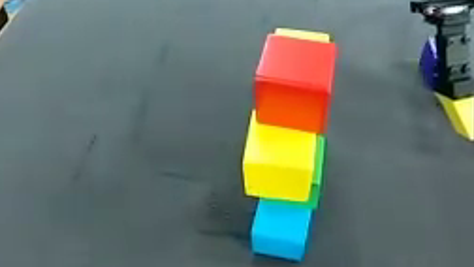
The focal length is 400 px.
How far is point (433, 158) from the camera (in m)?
0.273
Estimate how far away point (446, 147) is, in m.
0.278
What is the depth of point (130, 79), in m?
0.320
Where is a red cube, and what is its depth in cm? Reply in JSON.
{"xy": [292, 85], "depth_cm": 15.6}
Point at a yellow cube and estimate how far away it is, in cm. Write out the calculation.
Pixel: (279, 153)
Edges: (245, 153), (314, 165)
Apparent size = √((314 − 245)² + (165 − 153)²) = 70 px
True size ≈ 3.0 cm
Depth = focal length × true size ÷ apparent size = 400 × 3.0 ÷ 70 = 17.1 cm
